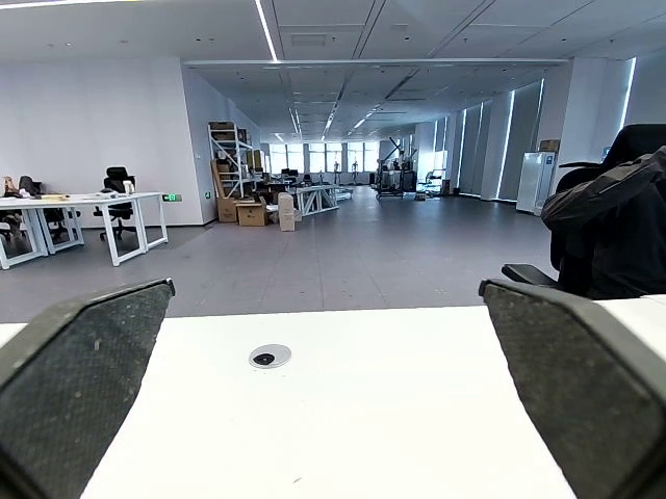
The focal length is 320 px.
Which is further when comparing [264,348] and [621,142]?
[621,142]

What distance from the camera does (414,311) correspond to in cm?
54.4

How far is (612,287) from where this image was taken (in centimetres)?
89.5

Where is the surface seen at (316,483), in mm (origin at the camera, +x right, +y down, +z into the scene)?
(-10, 176, 262)

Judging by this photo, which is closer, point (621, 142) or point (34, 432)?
point (34, 432)

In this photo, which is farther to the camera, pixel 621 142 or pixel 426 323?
pixel 621 142

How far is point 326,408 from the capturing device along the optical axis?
344 mm

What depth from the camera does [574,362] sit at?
0.205 ft

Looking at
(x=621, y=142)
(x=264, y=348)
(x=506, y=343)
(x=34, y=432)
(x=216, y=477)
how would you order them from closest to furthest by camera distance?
(x=34, y=432)
(x=506, y=343)
(x=216, y=477)
(x=264, y=348)
(x=621, y=142)

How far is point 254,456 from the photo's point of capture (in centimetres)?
28.9

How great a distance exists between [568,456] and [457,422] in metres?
0.289

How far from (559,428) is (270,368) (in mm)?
376

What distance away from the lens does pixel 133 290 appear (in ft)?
0.284

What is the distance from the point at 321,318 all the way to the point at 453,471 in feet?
0.995

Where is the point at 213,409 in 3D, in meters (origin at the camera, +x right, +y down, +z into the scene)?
(-0.126, 0.152, 0.348)

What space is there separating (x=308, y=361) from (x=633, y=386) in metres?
0.392

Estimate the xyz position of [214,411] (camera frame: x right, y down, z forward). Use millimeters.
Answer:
(-123, 153, 344)

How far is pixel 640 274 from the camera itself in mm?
852

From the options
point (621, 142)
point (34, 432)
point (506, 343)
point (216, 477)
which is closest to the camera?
point (34, 432)

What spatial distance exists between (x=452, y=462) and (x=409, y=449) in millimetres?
36

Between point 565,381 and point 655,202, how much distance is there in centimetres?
114.1

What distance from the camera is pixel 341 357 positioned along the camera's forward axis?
16.92 inches

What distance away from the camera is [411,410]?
0.336 meters
